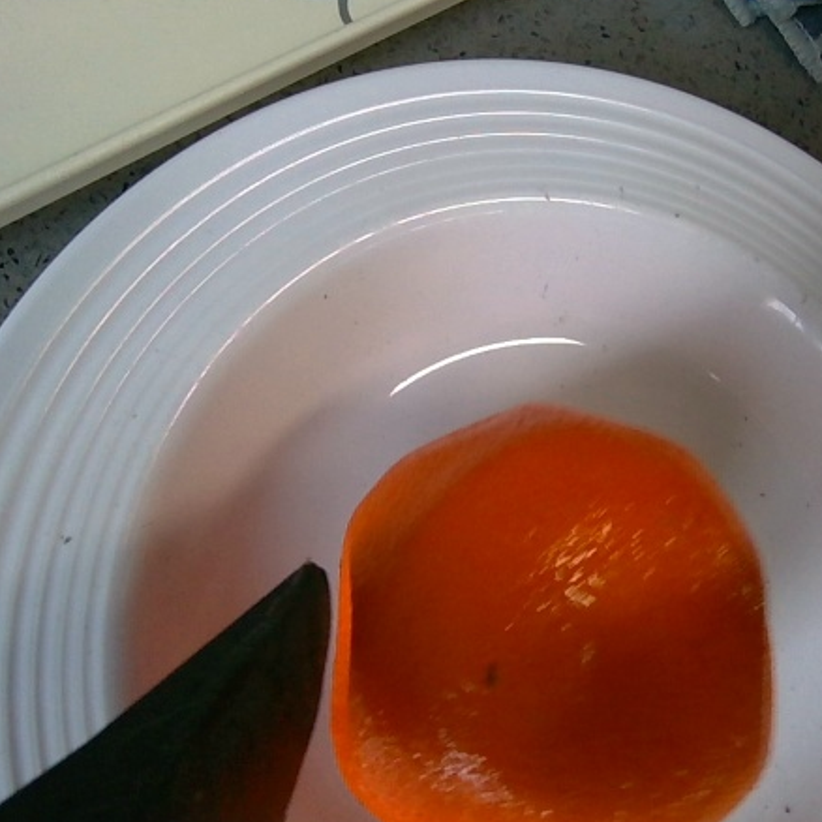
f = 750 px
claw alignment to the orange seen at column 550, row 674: Left: 0.2 inches, down: 0.2 inches
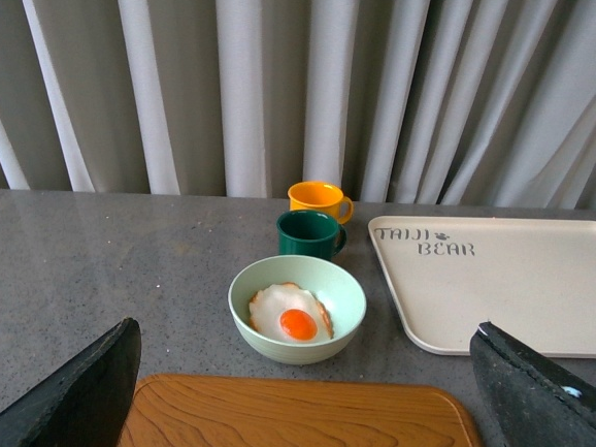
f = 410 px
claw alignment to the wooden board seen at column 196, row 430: Left: 2.5 inches, down: 8.5 inches
